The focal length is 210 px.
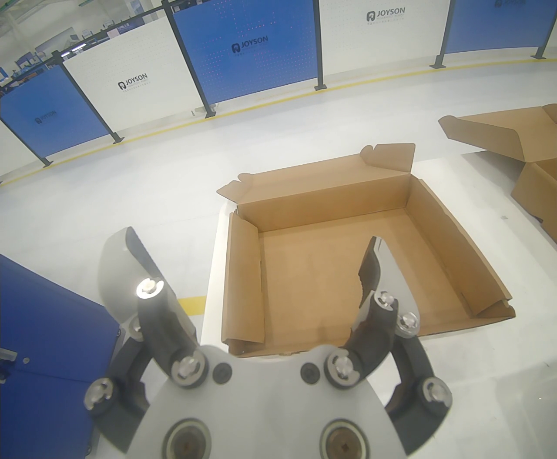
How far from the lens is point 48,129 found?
2.559 m

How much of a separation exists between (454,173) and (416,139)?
152.6 cm

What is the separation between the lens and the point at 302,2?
1.841 metres

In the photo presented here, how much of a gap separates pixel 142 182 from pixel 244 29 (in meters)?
1.863

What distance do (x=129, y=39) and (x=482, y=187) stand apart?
121.52 inches

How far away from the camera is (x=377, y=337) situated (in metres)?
0.072

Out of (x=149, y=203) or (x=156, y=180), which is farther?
(x=156, y=180)

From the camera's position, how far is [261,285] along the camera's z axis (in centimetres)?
33.9

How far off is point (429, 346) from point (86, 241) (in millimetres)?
2252

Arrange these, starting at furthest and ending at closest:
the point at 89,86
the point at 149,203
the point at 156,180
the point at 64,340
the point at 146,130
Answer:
the point at 146,130 → the point at 89,86 → the point at 156,180 → the point at 149,203 → the point at 64,340

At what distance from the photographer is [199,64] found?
223.7cm

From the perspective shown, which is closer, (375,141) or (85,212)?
(375,141)

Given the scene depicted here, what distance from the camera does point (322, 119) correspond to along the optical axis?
2.058m

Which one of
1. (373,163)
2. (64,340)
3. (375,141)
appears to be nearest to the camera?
(373,163)

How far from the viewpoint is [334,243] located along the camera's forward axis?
36.5 cm

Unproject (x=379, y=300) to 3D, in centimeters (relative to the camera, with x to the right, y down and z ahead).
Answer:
(4.4, 2.8, 8.2)

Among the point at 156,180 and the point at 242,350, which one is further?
the point at 156,180

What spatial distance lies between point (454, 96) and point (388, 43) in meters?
0.948

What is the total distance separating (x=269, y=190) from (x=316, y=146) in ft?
5.026

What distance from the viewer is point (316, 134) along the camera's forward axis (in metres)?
1.910

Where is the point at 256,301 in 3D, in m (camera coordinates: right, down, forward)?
(-0.019, 0.103, 0.302)

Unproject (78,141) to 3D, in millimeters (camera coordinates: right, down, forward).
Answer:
(-2680, -1247, 2754)

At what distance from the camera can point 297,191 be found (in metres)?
0.380
